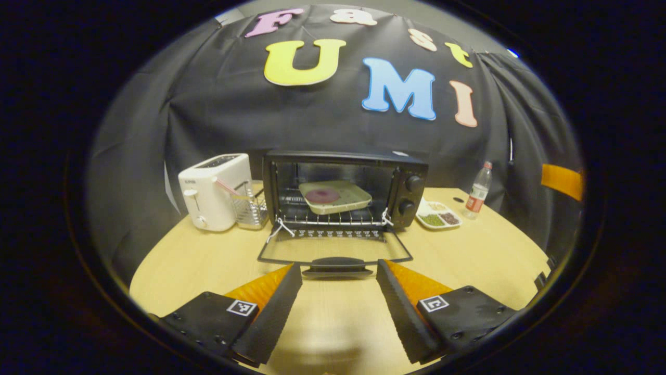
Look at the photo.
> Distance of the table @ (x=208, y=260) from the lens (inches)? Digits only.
9.9
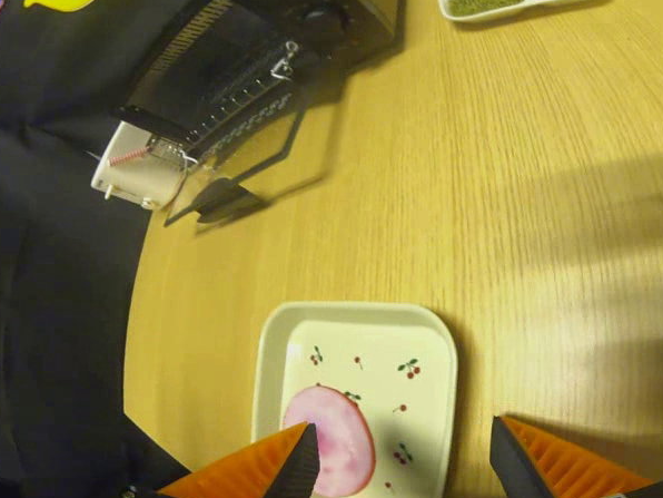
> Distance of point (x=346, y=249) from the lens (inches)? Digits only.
9.3
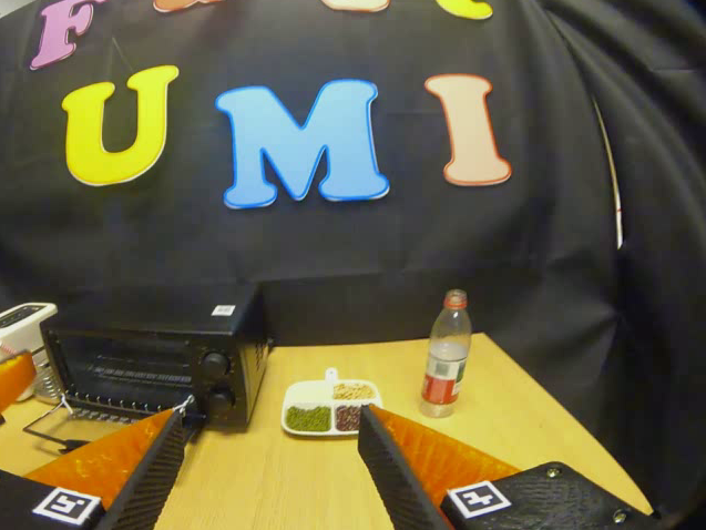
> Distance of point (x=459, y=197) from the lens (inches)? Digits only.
29.1
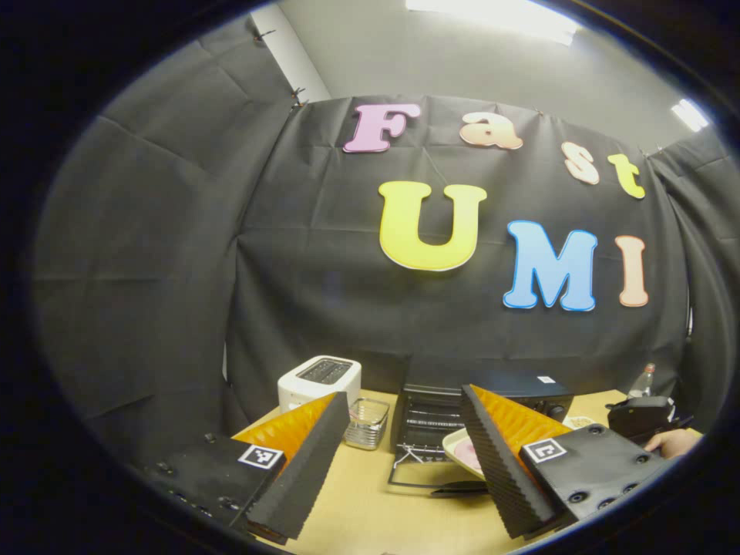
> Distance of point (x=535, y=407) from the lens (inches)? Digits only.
12.8
